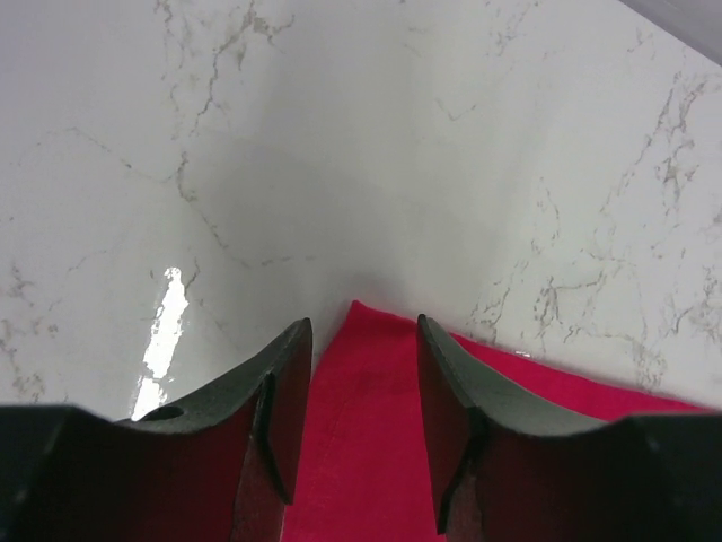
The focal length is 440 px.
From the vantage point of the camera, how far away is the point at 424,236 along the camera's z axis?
159 mm

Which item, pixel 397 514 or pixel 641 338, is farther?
pixel 641 338

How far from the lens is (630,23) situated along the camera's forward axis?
16.7cm

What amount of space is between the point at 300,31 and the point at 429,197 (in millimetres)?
68

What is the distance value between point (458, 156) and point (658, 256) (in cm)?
10.5

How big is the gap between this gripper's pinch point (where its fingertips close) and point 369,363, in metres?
0.019

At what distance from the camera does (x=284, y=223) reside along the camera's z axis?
0.476ft

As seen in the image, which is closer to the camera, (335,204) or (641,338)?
(335,204)

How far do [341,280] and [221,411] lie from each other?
0.083 meters

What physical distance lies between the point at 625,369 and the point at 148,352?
194 mm

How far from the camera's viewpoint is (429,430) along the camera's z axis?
12.0 cm

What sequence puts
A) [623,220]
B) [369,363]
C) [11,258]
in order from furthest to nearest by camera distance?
[623,220], [369,363], [11,258]

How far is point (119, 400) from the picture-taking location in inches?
5.52

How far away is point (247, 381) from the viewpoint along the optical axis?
91 millimetres

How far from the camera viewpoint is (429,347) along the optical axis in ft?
0.392

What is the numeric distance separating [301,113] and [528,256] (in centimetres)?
10.0

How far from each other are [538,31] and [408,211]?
0.081 m

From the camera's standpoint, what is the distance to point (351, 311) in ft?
0.512

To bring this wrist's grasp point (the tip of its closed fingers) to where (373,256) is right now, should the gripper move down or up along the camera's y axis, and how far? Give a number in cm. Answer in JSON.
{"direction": "up", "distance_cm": 2.4}

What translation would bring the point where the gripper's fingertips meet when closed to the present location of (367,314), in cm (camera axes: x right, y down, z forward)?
(0.2, -0.4, 0.9)

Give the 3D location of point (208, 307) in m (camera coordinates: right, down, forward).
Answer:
(-0.052, 0.011, 0.143)

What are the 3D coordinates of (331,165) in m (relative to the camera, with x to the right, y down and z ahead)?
(-0.012, -0.036, 0.146)

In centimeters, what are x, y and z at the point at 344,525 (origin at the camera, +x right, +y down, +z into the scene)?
(-0.9, 9.7, 16.8)

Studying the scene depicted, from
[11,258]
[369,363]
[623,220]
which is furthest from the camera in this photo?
[623,220]

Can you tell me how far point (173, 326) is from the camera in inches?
5.55

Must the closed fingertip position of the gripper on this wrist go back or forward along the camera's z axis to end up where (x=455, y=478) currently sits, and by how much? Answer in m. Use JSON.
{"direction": "back", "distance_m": 0.063}

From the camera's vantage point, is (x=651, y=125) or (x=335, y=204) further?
(x=651, y=125)
